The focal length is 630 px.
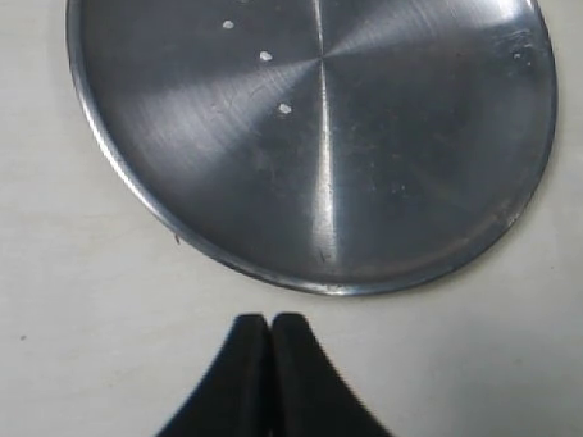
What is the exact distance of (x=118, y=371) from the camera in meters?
0.211

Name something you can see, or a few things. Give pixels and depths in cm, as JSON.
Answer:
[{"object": "steel plate", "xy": [418, 146], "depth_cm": 26.1}]

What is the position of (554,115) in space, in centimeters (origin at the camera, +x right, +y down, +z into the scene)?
(11.2, -4.4, 27.6)

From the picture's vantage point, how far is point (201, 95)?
240mm

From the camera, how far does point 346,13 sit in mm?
268

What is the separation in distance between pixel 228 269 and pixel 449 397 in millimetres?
95

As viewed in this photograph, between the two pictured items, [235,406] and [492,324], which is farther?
[492,324]

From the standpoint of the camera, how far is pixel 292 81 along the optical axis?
0.830ft

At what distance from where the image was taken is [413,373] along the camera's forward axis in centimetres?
24.1

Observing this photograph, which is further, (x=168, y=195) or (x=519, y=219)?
(x=519, y=219)

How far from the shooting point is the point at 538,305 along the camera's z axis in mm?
263

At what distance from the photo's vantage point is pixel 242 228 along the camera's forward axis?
22.9 centimetres

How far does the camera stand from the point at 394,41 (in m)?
0.270

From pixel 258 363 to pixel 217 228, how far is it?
131 mm

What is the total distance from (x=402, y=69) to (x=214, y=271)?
118 mm

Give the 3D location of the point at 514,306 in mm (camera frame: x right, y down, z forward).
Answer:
(89, 35, 259)

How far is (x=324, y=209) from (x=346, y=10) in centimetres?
8.9

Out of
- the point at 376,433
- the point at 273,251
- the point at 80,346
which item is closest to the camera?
the point at 376,433
